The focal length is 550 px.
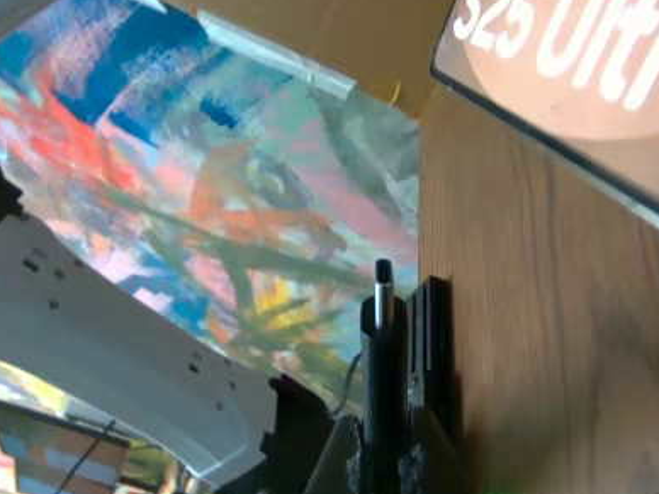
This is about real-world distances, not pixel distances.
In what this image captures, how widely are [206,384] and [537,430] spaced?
0.21 metres

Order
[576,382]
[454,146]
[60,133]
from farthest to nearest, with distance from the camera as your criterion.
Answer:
[60,133], [454,146], [576,382]

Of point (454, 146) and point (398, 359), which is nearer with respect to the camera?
point (398, 359)

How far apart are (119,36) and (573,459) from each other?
2.598ft

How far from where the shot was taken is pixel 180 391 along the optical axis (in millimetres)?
323

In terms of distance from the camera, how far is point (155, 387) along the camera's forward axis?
0.32 m

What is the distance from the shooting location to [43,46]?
84.5 cm

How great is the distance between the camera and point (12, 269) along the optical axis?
0.28 m

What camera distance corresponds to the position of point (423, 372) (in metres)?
0.47

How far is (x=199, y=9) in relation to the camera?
752 mm

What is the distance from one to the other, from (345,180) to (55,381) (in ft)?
2.33

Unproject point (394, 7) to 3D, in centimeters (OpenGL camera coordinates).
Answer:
(8.5, 30.8, -70.5)

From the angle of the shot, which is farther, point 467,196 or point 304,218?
point 304,218

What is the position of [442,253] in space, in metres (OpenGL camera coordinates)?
(0.119, -0.007, -0.572)

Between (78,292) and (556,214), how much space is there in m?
0.32

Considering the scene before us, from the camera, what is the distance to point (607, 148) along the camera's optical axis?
0.06 metres

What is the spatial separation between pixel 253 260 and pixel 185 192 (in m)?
0.21

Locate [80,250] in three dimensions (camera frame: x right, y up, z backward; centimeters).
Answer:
(-53.3, -0.8, -122.6)

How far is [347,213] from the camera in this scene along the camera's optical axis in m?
1.02

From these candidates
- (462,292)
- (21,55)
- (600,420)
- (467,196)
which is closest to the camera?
(600,420)

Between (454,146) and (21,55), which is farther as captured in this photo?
(21,55)

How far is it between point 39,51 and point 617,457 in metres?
0.91

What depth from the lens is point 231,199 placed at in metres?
1.04
